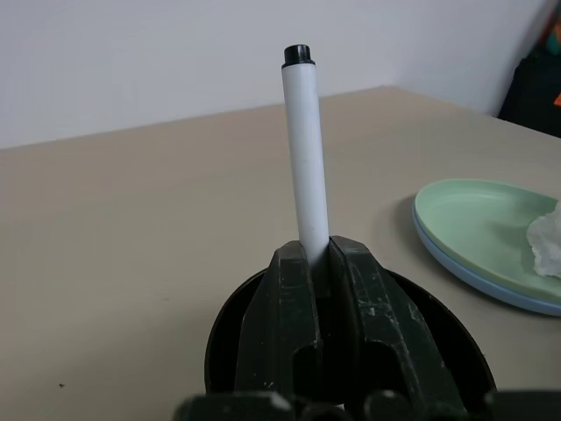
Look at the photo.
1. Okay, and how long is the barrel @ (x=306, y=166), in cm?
5.9
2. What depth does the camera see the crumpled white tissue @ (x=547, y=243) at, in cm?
31.2
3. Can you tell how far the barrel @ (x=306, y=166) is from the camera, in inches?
3.8
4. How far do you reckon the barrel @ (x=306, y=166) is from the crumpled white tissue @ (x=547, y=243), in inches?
12.7
